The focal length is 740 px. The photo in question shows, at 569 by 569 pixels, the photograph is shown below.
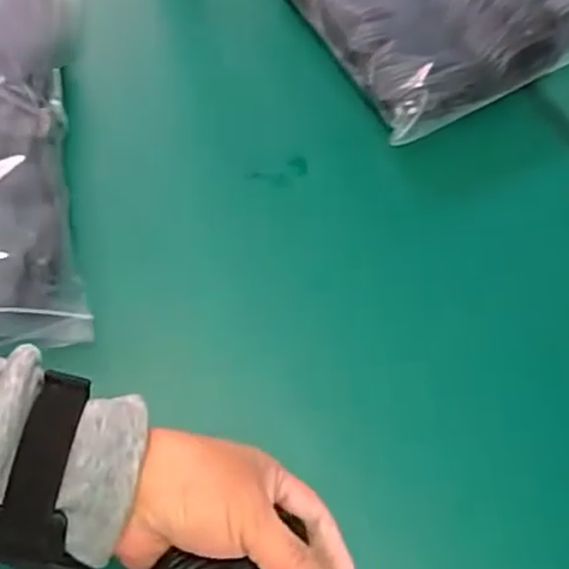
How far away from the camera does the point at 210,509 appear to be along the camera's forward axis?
0.322 metres

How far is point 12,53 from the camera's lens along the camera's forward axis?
1.651ft

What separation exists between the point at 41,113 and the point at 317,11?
8.82 inches

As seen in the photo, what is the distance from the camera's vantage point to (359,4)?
1.794ft

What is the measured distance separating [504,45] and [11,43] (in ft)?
1.177

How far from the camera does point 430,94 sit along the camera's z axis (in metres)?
0.521

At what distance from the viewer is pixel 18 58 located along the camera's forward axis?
0.502 metres

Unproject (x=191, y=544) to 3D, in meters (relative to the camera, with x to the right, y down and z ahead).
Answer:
(-0.039, 0.109, 0.326)

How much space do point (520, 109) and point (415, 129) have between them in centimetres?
9.5

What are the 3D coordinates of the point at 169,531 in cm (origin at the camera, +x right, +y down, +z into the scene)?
(-4.8, 10.2, 32.0)

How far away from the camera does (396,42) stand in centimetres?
53.0

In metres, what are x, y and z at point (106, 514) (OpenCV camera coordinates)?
(-0.073, 0.093, 0.313)

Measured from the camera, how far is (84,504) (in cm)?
31.2

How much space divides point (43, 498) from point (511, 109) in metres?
0.427

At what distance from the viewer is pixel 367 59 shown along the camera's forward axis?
52.8cm

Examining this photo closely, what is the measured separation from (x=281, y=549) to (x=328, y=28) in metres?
0.388

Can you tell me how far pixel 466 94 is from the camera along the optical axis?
0.533 meters
